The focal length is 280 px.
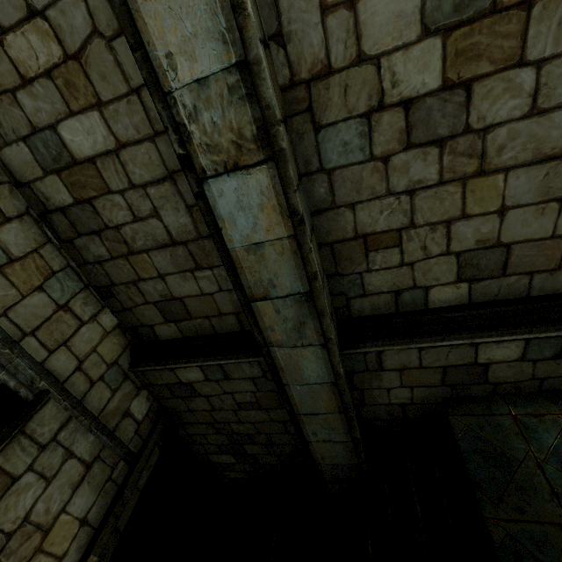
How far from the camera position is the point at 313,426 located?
348 cm

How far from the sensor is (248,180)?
2.02 m

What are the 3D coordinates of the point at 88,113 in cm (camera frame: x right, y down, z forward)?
(-181, -157, 264)

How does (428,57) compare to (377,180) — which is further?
(377,180)

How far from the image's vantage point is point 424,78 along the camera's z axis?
84.2 inches

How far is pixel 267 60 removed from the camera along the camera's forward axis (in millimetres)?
2080

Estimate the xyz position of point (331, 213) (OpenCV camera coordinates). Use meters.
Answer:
(0.51, -0.68, 2.83)

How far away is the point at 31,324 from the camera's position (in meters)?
3.15

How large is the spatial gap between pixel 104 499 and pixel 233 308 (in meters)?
2.96

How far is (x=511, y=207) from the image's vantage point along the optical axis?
100 inches

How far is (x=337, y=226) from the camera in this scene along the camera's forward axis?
2898 mm

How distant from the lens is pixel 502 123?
2217mm

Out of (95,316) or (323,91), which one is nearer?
(323,91)

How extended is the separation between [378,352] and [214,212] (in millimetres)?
2453

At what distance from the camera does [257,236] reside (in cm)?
224

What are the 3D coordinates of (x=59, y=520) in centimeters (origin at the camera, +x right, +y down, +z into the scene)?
(-247, 266, 312)

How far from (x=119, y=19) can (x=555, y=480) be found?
4.98 m

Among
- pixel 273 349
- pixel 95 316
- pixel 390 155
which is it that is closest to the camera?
pixel 390 155

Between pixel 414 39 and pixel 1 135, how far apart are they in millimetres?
3956

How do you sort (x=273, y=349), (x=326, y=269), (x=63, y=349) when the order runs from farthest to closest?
(x=63, y=349)
(x=326, y=269)
(x=273, y=349)

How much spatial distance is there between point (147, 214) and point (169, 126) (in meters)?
1.51

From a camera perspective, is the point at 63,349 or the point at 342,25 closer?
the point at 342,25

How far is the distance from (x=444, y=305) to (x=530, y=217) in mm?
1153
